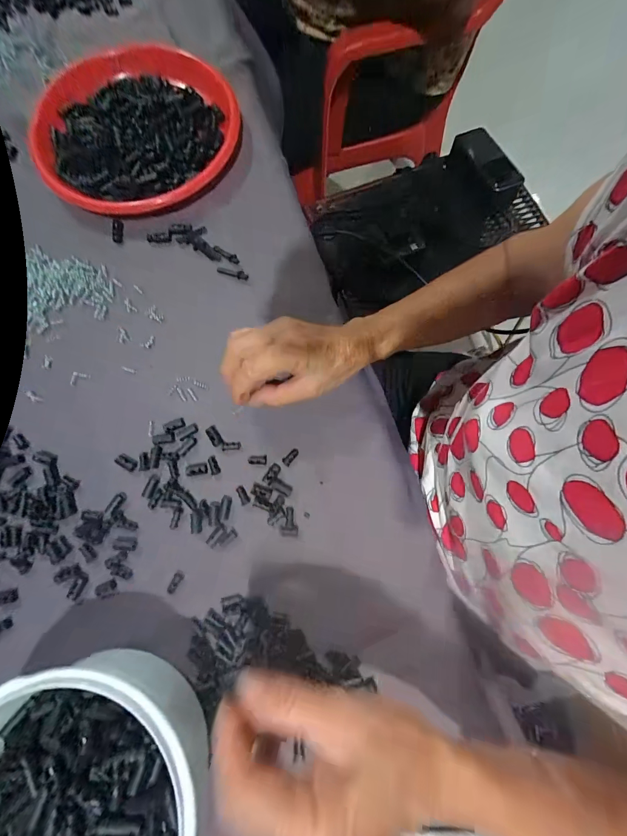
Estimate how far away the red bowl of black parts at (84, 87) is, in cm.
38.0
